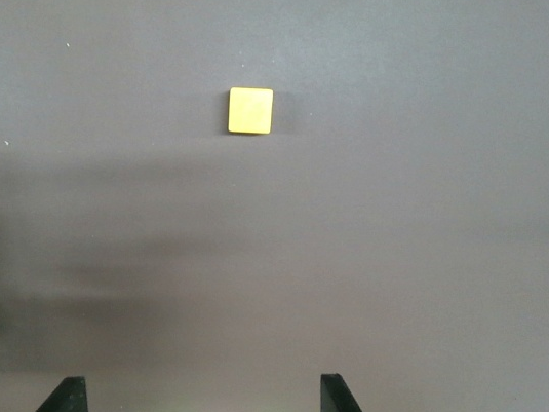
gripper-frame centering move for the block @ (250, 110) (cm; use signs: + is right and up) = [3.7, 17.0]
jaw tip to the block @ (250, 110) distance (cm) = 36.1
